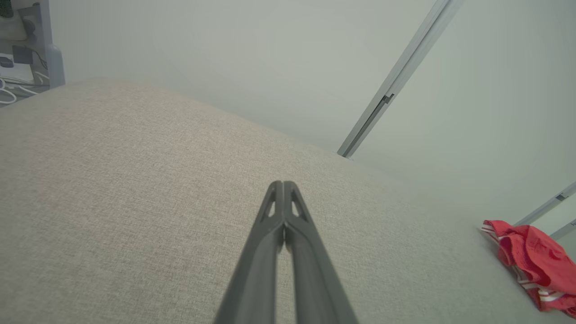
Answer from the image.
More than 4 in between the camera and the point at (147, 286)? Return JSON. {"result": true}
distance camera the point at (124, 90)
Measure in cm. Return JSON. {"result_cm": 37}
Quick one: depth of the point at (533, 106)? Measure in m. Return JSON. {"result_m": 0.74}
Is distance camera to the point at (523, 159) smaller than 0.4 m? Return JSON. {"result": false}
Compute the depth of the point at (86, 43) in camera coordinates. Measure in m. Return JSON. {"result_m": 0.63}
